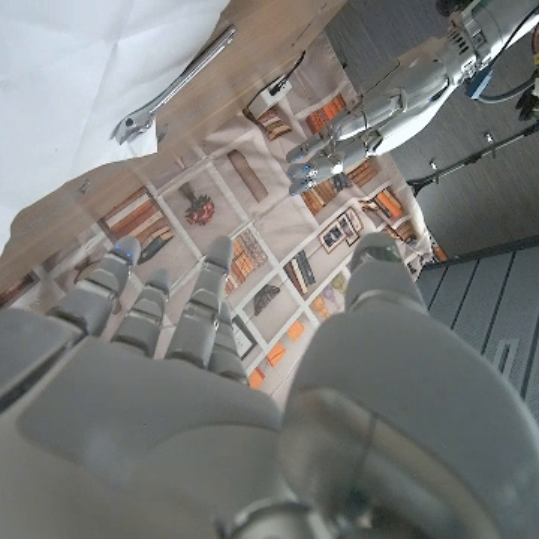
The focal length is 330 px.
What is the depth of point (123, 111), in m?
0.383
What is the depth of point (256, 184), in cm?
100.9
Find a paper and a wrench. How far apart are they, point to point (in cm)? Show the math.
Paper: pixel (53, 90), depth: about 25.2 cm
Wrench: pixel (181, 83), depth: about 42.7 cm
Difference across the image: about 12.6 cm
Depth difference = 42.7 - 25.2 = 17.5 cm
Distance = sqrt(difference across the image^2 + depth difference^2) = sqrt(12.6^2 + 17.5^2) = 21.6 cm
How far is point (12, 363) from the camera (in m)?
0.063
